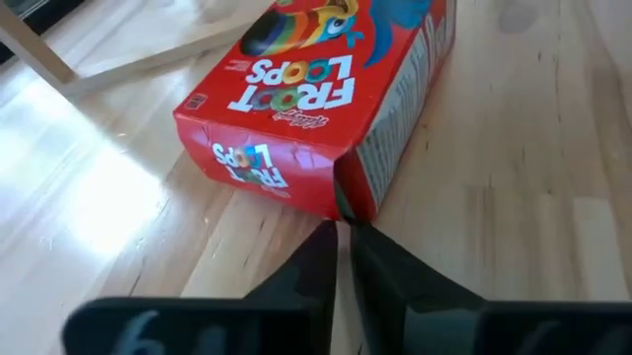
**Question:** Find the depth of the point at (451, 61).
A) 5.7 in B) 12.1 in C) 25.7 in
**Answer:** A)

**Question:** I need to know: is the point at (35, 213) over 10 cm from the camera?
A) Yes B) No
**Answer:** A)

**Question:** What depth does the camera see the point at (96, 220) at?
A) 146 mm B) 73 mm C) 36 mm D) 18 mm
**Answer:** A)

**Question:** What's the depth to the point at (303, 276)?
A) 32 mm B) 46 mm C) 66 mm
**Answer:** C)

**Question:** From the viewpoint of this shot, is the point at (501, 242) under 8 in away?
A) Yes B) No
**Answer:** A)

